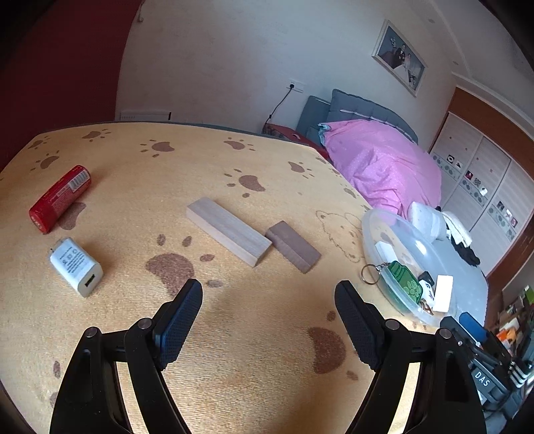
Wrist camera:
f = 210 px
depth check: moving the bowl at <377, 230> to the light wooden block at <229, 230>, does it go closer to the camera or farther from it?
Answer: Closer.
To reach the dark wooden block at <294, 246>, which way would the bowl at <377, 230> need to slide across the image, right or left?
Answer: Left.
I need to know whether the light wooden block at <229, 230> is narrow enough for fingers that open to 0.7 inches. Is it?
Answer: No.
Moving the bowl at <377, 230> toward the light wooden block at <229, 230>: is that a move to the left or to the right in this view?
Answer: Left.
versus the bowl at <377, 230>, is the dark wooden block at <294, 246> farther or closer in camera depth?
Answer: Closer.
